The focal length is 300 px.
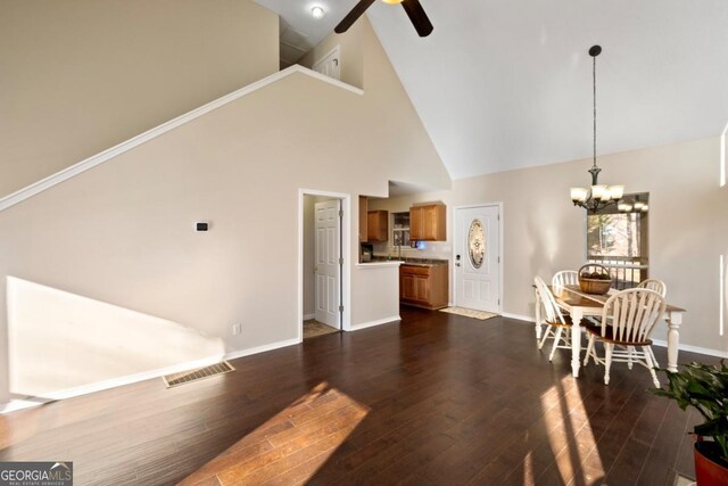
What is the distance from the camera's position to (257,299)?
4.02 metres

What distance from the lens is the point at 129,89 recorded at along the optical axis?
13.5 ft

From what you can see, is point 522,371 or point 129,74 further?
point 129,74

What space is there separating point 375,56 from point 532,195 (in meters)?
3.75

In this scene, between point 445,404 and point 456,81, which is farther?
point 456,81

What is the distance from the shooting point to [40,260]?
279cm

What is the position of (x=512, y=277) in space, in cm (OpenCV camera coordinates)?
(284, 65, 582)

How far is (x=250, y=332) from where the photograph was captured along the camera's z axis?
398cm

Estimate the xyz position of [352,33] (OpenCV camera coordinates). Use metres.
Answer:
(-0.21, -3.66, 5.33)

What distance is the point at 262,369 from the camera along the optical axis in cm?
350

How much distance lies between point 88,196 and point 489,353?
15.9 ft

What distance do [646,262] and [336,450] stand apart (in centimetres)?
506

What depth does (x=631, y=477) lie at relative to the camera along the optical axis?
1890 millimetres

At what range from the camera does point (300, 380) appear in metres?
3.22

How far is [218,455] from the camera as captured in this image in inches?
82.6

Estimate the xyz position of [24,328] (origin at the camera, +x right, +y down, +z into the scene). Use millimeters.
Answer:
(-3043, 765, 2730)

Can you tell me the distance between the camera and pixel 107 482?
1.87 meters

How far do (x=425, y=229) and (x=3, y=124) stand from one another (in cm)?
651

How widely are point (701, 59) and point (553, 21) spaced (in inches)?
63.9

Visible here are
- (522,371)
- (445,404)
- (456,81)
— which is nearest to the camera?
(445,404)

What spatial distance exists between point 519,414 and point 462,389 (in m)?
0.56

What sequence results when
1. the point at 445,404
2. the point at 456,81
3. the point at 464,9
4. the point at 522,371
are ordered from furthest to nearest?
the point at 456,81 → the point at 464,9 → the point at 522,371 → the point at 445,404

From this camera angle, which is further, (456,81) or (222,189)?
(456,81)
